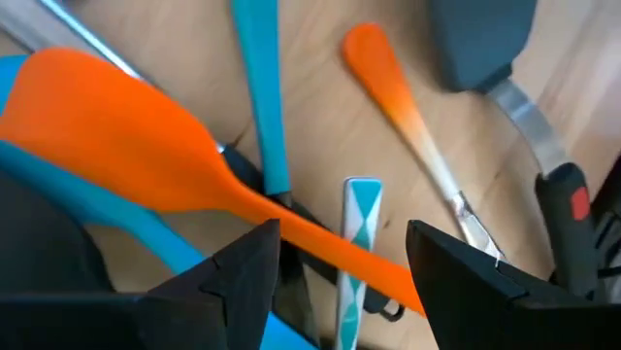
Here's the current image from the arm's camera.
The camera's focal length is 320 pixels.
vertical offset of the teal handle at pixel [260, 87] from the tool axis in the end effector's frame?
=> up: 46 millimeters
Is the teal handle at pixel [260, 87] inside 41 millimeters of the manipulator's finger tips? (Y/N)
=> N
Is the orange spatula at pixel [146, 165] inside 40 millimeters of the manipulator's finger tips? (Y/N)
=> N
